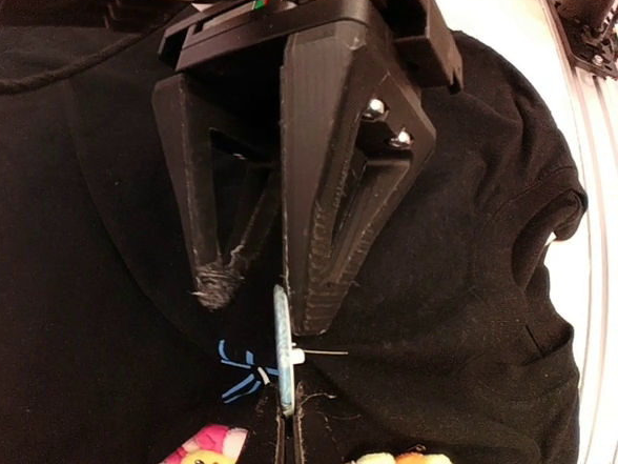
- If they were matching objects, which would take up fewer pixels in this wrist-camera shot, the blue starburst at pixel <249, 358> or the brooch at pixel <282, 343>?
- the blue starburst
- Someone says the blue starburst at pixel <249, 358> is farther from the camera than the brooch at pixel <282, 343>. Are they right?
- yes
